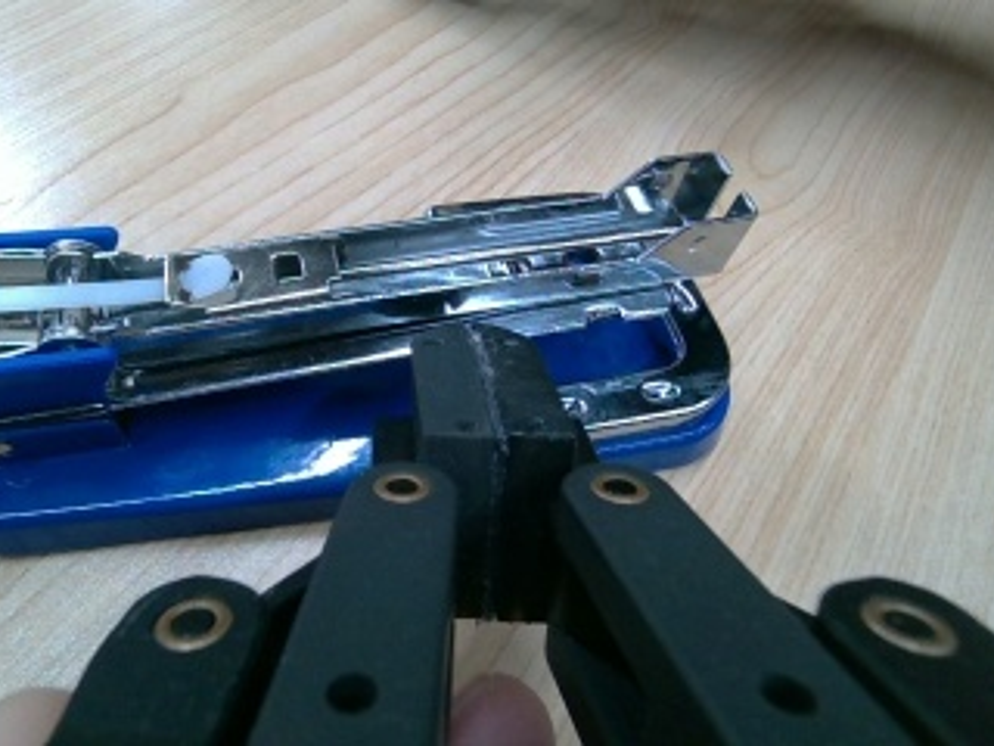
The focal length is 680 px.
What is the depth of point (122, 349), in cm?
9.4
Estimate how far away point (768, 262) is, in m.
0.15
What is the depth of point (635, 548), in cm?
6.0
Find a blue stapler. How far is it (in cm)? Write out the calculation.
Position in the image: (159, 390)
Opposite edges: (241, 244), (269, 523)
Apparent span = √((269 − 241)² + (523 − 244)²) = 280 px
Actual span ≈ 4.4 cm
Depth = focal length × actual span / apparent span = 680 × 4.4 / 280 = 10.7 cm
